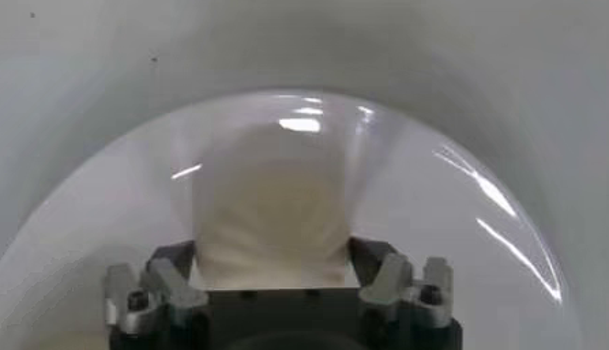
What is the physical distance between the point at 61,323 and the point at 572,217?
0.29 m

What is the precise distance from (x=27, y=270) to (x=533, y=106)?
292mm

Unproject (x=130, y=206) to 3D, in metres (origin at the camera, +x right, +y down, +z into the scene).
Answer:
(-0.089, 0.016, 0.222)

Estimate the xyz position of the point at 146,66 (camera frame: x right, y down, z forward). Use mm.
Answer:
(-88, -60, 239)

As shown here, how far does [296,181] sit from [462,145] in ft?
0.33

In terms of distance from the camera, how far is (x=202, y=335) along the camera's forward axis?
14.5cm

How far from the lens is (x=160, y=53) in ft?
0.79

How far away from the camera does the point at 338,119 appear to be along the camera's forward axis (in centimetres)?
23.0

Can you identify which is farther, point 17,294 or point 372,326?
point 17,294

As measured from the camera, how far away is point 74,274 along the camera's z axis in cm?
21.9

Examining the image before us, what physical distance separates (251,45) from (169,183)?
89mm

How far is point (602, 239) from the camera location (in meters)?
0.29

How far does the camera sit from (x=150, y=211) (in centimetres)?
22.6

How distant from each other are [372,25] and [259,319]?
18.0 centimetres

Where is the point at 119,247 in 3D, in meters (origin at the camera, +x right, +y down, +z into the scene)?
(-0.096, 0.037, 0.226)

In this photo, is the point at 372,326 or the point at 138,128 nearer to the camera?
the point at 372,326

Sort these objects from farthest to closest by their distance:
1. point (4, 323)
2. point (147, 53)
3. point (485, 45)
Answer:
point (485, 45) > point (147, 53) > point (4, 323)

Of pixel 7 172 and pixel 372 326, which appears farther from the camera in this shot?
pixel 7 172

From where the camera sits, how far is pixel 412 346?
0.502ft

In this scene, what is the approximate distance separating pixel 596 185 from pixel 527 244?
70 millimetres

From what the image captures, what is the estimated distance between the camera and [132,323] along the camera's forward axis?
0.14m

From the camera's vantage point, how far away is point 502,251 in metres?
0.26

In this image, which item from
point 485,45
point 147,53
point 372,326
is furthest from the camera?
point 485,45
